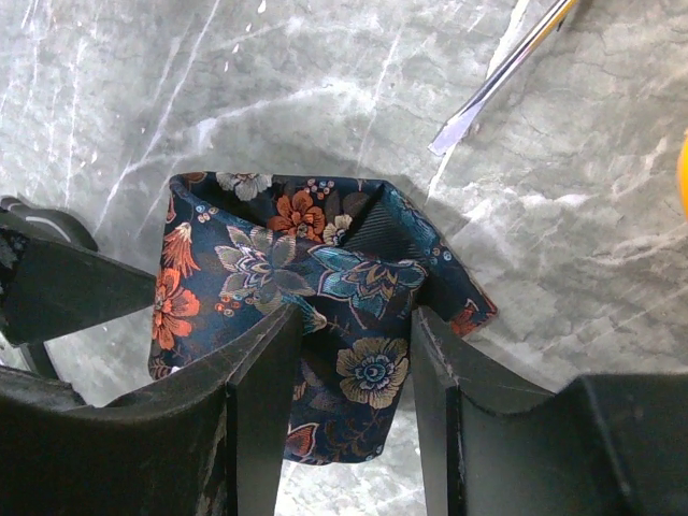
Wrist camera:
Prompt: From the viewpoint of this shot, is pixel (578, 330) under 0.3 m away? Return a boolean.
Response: true

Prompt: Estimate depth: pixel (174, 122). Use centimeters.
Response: 22.9 cm

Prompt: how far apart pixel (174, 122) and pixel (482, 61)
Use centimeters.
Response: 15.2 cm

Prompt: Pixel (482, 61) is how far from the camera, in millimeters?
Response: 142 mm

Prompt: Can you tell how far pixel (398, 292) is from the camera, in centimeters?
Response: 14.0 cm

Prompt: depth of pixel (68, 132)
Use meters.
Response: 0.286 m

